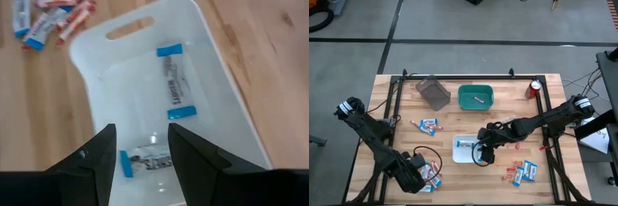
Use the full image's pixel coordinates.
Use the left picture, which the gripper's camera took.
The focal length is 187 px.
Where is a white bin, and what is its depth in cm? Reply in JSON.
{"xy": [91, 75], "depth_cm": 23.2}
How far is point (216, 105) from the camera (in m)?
0.211
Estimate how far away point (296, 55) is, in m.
0.217
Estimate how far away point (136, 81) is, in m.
0.254
